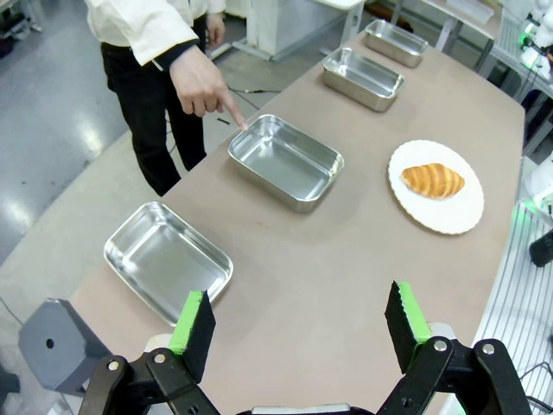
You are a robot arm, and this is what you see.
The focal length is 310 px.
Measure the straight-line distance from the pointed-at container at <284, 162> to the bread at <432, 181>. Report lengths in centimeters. 28.7 cm.
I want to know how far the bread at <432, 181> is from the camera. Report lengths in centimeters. 54.8 cm.
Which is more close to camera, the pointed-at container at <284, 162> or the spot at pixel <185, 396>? The spot at pixel <185, 396>.
